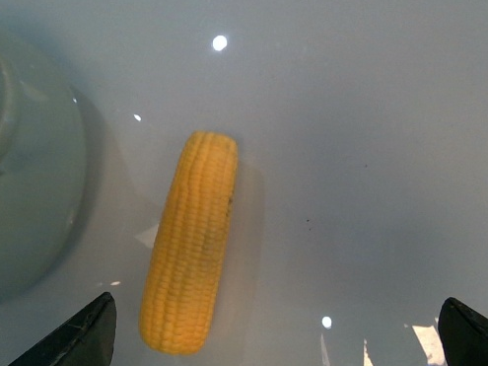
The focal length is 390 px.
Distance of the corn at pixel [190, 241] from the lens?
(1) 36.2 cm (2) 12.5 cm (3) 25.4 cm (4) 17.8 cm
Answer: 3
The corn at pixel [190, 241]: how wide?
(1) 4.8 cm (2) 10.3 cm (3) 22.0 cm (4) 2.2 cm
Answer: 1
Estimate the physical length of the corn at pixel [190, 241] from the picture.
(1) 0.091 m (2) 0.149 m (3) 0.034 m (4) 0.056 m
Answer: 2
